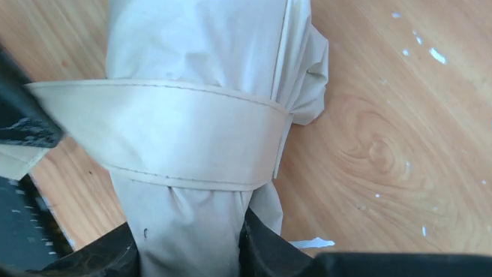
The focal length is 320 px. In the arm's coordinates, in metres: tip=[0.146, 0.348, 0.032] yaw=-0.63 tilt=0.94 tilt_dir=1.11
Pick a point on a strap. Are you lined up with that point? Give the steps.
Strap: at (177, 133)
Going straight down, the gripper lands at: (212, 200)
Offset right in the image ≈ 0.010 m (as if seen from straight overhead; perspective puts the point's pixel left of the landing spot)
Offset up in the image ≈ 0.026 m
Image right, in the arm's axes = (cos(yaw), sin(yaw)) = (cos(-0.63), sin(-0.63)) = (0.808, -0.589)
Image up, in the arm's axes = (-sin(yaw), cos(yaw)) = (0.589, 0.808)
Move = offset right · image right + offset up · image up = 0.010 · (0.808, -0.589) + 0.026 · (0.589, 0.808) = (0.023, 0.015) m
New position = tip + move = (0.146, 0.348) + (0.023, 0.015) = (0.169, 0.363) m
Distance to move = √(0.023² + 0.015²) = 0.027 m
Lined up (within 0.02 m)? 0.027 ≥ 0.02, so no
